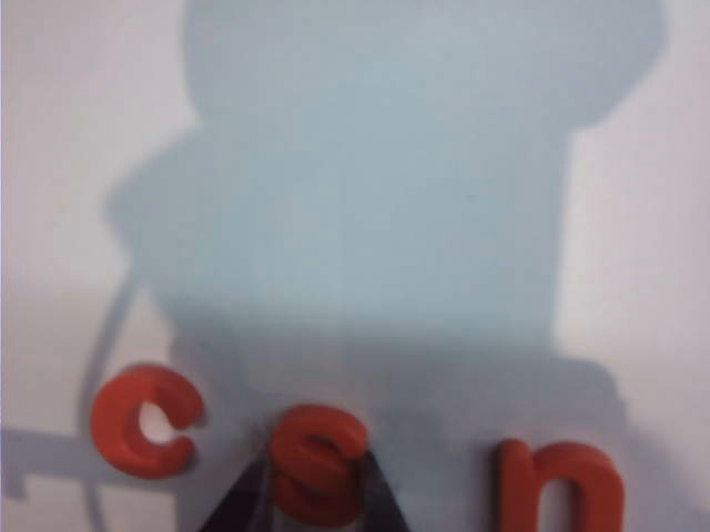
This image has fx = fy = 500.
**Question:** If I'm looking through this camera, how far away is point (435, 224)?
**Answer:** Depth: 3.6 inches.

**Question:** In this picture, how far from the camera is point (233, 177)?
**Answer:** 3.8 inches or so.

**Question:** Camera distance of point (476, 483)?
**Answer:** It's 4.0 inches away.

